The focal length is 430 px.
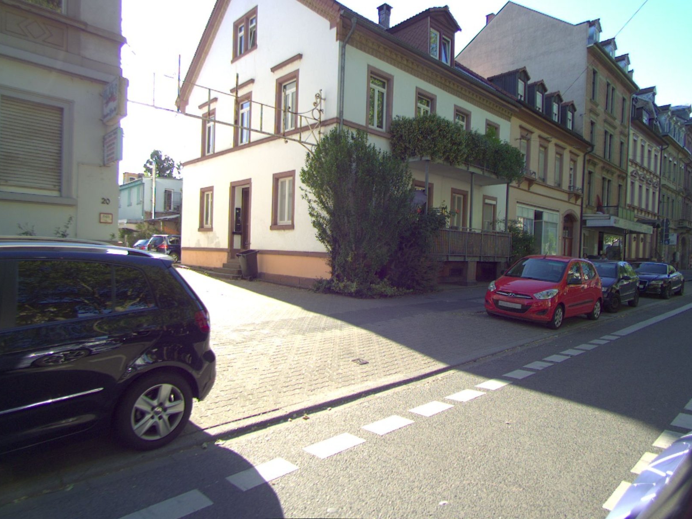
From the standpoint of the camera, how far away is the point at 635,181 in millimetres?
37599

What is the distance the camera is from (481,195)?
64.7 feet

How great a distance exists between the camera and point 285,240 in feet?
49.7

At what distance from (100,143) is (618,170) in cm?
3565

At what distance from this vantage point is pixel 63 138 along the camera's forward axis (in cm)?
805

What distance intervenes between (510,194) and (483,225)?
9.36 ft

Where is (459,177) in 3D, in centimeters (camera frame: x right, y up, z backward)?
(475, 331, -1836)

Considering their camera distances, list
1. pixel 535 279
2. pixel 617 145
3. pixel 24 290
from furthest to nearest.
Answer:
pixel 617 145 → pixel 535 279 → pixel 24 290

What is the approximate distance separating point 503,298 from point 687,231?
176ft

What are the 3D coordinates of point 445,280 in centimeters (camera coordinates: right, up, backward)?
(397, -82, -1762)

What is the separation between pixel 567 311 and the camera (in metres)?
9.62

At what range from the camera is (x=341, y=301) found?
1126 cm

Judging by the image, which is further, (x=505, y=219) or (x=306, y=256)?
(x=505, y=219)

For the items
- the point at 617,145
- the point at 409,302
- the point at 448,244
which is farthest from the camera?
the point at 617,145

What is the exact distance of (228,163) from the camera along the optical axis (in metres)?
18.0

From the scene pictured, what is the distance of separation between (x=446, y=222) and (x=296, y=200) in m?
5.10

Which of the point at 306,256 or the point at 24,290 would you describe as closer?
the point at 24,290

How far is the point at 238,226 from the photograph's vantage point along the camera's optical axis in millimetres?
18113

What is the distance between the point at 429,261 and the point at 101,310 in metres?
11.5

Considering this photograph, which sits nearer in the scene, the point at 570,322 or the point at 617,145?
the point at 570,322

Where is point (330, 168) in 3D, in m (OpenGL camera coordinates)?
(-0.44, 2.44, -11.92)

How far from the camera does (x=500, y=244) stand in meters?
17.9

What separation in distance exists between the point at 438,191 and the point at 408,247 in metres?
4.94
